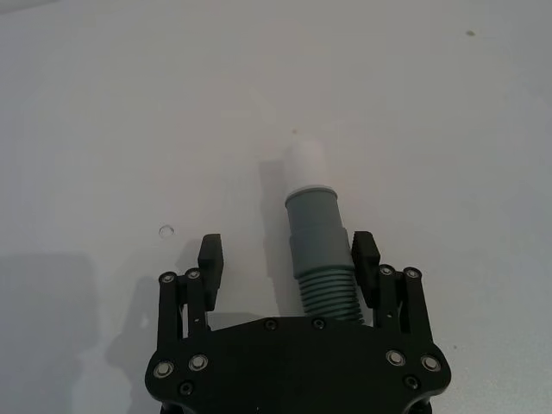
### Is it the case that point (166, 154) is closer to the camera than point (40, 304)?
No

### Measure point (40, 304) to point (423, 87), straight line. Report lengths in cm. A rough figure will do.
25

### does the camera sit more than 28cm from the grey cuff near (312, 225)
No

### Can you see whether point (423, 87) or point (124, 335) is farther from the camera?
point (423, 87)

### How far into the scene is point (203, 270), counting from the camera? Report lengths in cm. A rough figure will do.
15

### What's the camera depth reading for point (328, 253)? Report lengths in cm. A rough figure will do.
15

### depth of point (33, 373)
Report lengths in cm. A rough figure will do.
15

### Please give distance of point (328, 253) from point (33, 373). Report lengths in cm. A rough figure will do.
14

